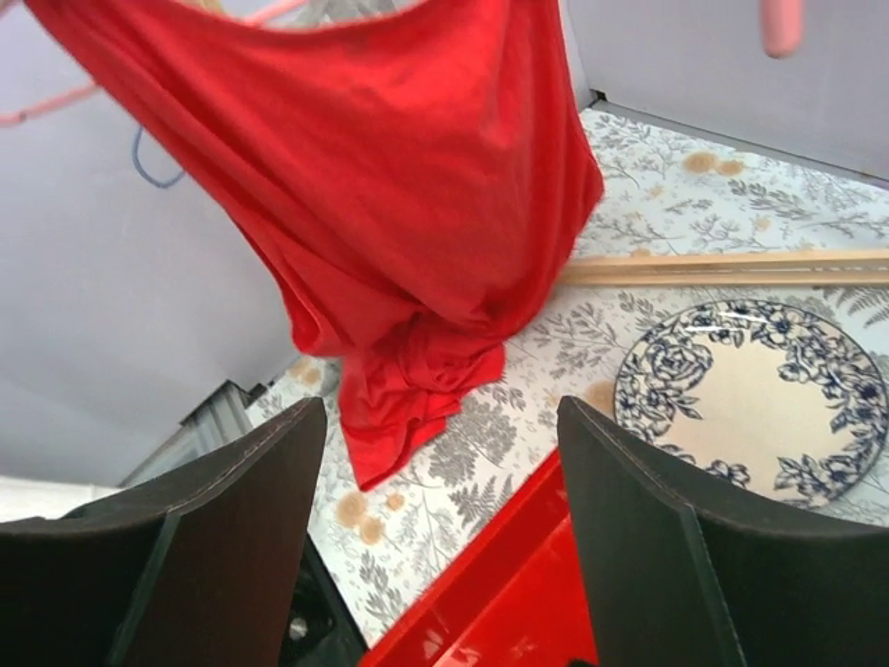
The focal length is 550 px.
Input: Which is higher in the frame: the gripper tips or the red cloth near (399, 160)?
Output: The red cloth near (399, 160).
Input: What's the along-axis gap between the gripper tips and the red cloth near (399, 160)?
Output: 27.3 cm.
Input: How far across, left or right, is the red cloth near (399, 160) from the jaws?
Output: Left: 3.3 cm.
